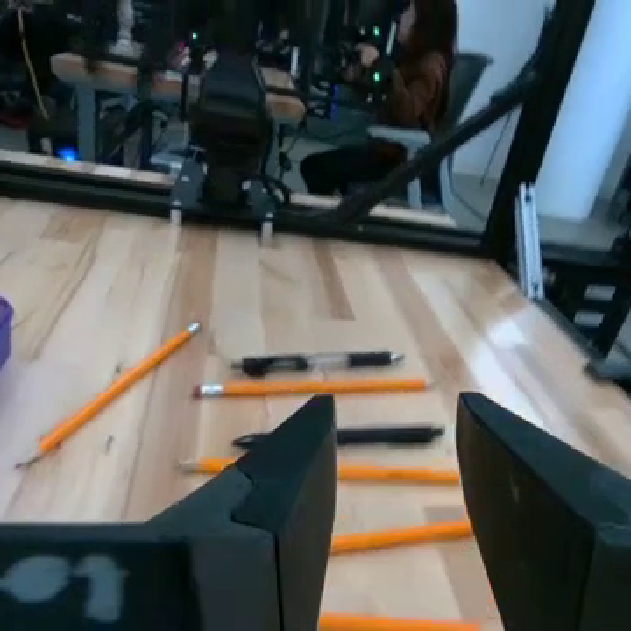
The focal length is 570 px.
Query: Along the approach axis only, how far from the fingertips to the black pen at pixel (263, 365)?
Result: Close to 29.2 cm.
Query: The orange pencil at pixel (63, 430) closer than 60 cm to the fingertips? (Y/N)
Result: Y
Query: Exercise: find the lateral displacement from the fingertips to the black pen at pixel (263, 365).
Result: 7.6 cm to the left, roughly.
